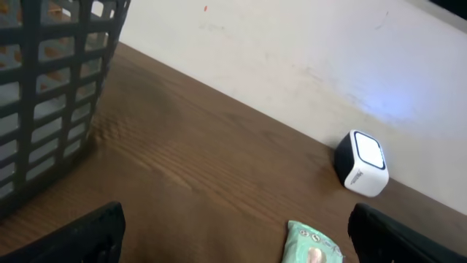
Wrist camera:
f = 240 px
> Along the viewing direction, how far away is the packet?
Approximately 28.4 centimetres
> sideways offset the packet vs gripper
Right 9.1 centimetres
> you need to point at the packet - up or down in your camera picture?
Down
